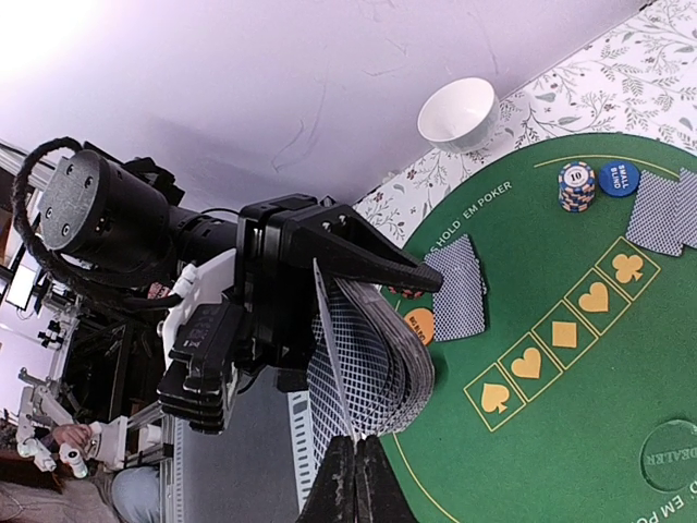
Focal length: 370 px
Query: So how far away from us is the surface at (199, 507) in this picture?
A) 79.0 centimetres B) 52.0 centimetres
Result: B) 52.0 centimetres
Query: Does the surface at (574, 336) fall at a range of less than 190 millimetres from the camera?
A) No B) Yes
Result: A) No
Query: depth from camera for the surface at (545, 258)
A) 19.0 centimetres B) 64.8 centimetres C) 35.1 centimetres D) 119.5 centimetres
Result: C) 35.1 centimetres
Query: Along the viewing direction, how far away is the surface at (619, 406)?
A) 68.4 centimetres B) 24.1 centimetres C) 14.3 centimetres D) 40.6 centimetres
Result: B) 24.1 centimetres
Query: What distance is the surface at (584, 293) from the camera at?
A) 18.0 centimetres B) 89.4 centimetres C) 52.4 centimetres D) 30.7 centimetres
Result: D) 30.7 centimetres
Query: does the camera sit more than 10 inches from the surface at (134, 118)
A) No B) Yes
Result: B) Yes
